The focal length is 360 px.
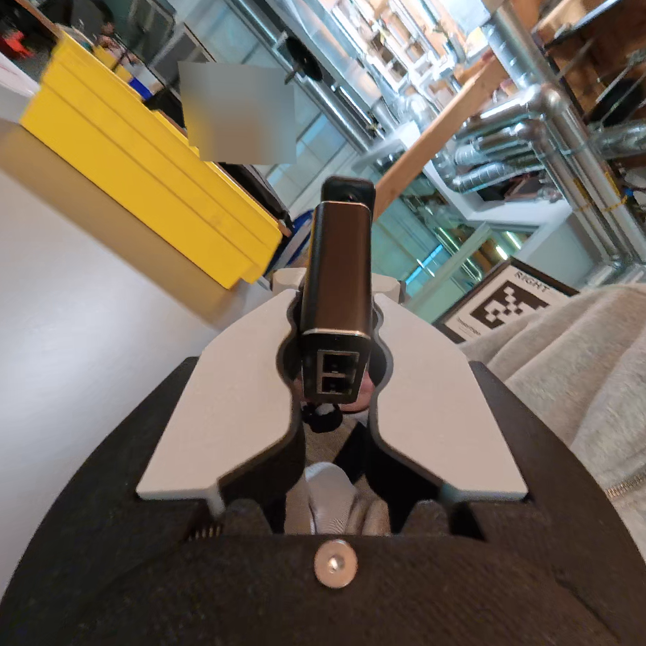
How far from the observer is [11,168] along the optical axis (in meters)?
0.295

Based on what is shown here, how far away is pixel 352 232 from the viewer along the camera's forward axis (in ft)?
0.412

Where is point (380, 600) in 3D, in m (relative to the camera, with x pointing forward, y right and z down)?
(0.046, 0.008, 0.036)

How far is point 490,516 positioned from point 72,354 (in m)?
0.193

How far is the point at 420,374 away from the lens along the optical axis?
0.284 ft

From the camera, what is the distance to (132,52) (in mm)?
2168

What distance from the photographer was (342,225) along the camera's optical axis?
12.7 cm

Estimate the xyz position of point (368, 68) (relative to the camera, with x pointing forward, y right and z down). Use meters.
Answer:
(4.276, 0.561, -3.064)

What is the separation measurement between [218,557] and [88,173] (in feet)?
1.543

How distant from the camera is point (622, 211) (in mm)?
2414

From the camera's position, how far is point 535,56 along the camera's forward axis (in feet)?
7.536

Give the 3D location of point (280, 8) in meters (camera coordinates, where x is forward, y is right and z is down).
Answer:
(4.618, -0.530, -4.044)

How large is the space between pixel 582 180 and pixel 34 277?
3.150 m

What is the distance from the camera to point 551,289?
0.892 metres

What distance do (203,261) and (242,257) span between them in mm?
47

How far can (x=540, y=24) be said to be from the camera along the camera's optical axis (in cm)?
246.1
